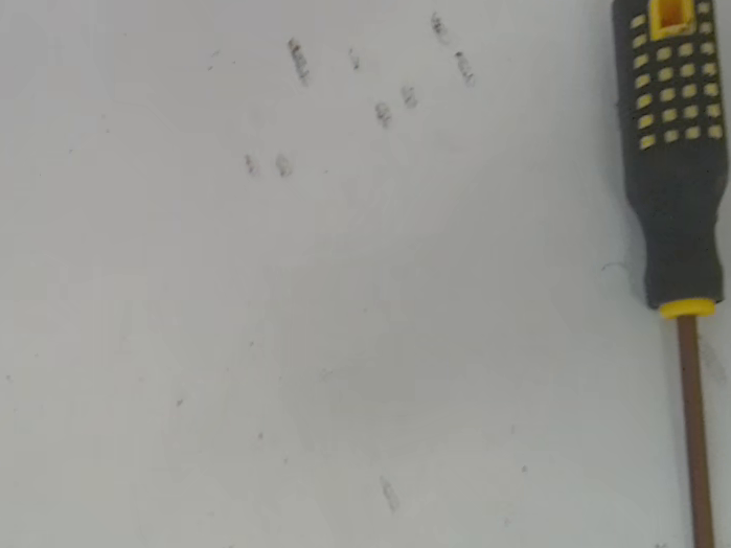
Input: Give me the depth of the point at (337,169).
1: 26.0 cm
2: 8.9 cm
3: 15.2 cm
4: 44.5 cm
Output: 1
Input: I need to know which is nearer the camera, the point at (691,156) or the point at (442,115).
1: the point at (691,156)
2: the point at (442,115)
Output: 1
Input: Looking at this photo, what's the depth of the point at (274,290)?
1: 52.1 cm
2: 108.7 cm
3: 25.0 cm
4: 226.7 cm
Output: 3
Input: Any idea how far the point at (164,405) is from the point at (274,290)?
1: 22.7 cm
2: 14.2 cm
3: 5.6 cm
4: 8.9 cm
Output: 3
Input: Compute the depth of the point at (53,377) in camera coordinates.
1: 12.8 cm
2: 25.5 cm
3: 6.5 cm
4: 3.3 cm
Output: 2
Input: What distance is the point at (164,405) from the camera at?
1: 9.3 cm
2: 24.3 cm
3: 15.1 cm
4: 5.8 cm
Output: 2
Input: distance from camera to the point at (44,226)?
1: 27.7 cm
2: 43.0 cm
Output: 1
